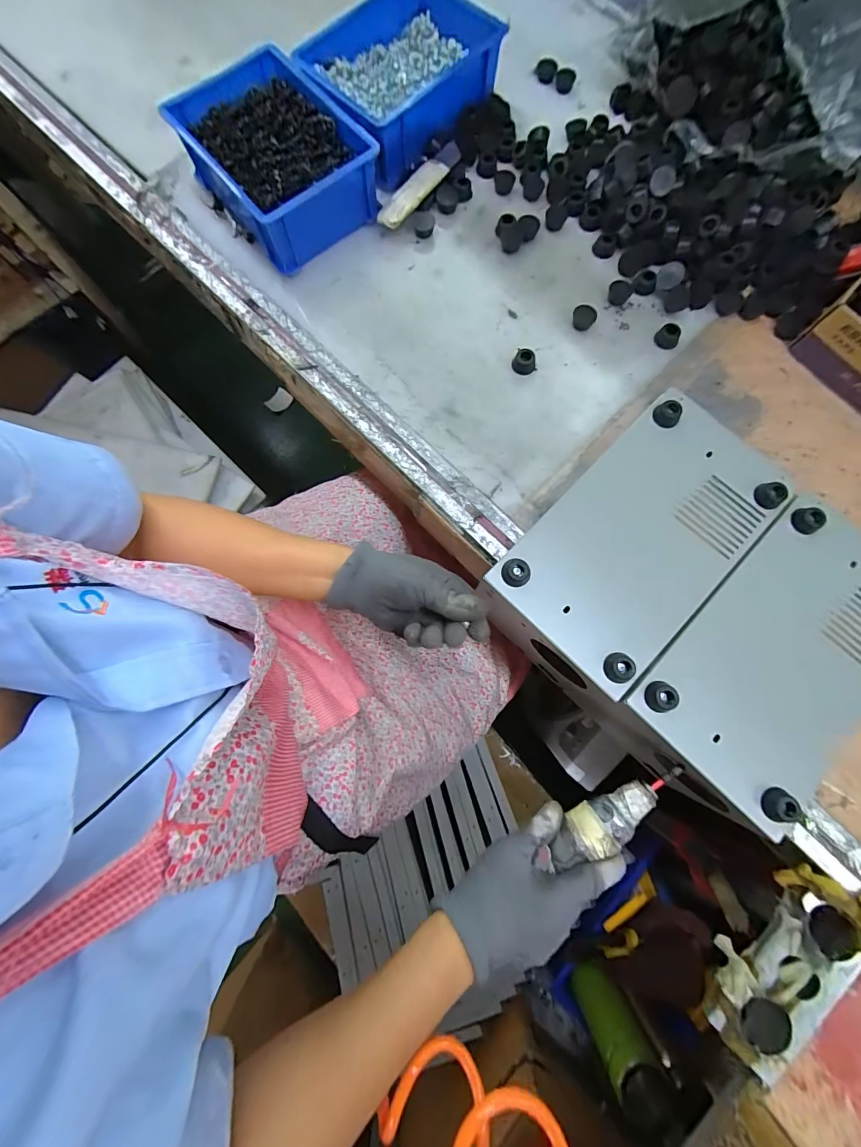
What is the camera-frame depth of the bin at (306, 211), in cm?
43.9
